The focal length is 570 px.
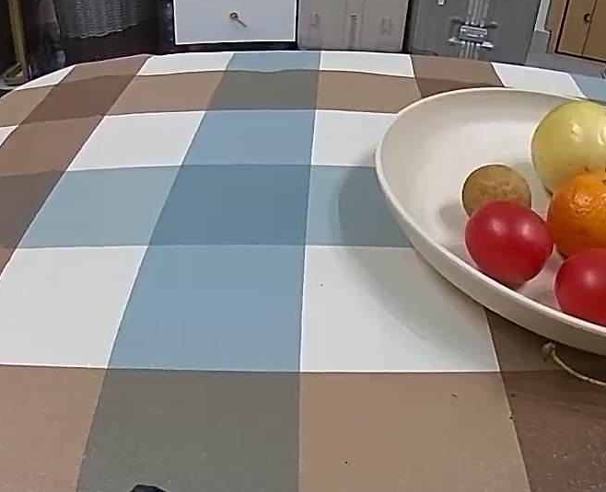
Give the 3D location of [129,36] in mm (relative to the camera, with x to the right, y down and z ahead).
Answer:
(-590, -696, 1727)

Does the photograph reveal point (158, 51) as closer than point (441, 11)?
No

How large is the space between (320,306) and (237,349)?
1.60 inches

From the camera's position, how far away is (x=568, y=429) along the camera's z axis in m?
0.18

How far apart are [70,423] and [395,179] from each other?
0.597 ft

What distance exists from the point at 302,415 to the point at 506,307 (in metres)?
0.08

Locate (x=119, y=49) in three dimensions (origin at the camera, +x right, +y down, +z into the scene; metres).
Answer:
(-0.624, -0.657, 1.736)

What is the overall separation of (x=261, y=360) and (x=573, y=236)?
145 millimetres

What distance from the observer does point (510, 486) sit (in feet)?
0.54

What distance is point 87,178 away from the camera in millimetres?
319

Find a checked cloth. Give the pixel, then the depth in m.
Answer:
(209, 323), 0.226 m

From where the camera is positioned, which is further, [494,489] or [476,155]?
[476,155]

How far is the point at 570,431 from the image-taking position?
0.18m

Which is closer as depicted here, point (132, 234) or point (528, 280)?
point (528, 280)

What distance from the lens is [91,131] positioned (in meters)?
0.37

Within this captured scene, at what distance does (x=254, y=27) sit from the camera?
1618mm

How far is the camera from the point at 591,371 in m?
0.20

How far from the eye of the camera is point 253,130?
0.36 meters
